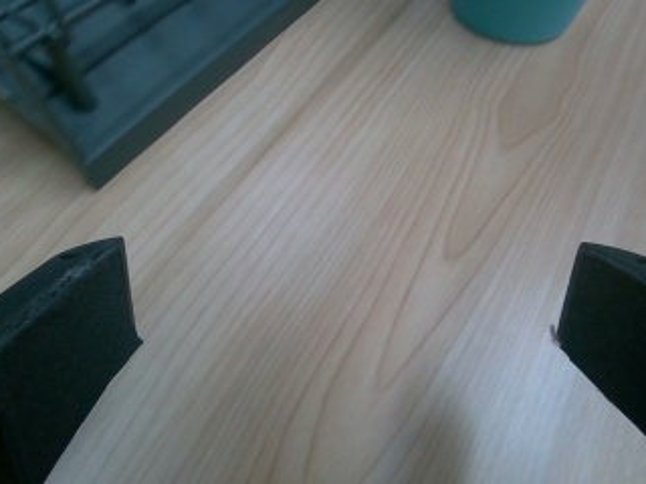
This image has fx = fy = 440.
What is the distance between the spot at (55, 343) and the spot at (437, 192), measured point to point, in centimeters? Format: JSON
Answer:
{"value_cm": 13.4}
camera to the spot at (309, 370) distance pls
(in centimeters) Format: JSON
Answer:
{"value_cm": 12.9}
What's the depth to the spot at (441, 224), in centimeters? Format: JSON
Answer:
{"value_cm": 15.7}
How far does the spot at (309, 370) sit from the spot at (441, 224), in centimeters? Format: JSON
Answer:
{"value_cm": 6.9}
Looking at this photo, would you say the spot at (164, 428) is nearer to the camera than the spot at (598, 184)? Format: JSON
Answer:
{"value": true}
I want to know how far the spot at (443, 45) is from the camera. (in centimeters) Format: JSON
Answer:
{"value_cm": 21.0}
